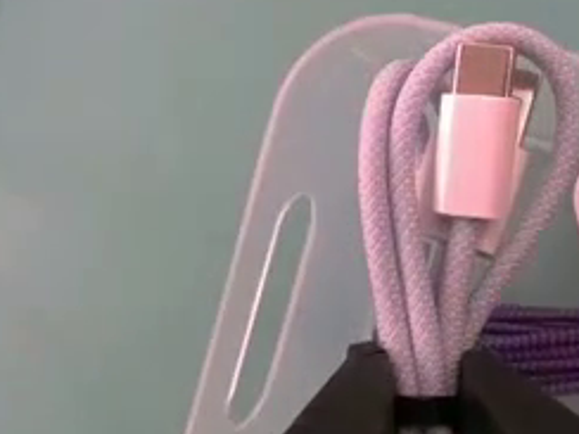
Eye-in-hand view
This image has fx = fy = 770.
(1) Actual length of the connector at <482, 112>, please. Answer in metres. Return JSON.
Solution: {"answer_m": 0.025}
(2) Compute the depth of the connector at <482, 112> in camera coordinates. Answer in metres. Return JSON.
Solution: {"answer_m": 0.109}
(3) how wide the connector at <482, 112> is (metres)? Return JSON.
Solution: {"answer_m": 0.011}
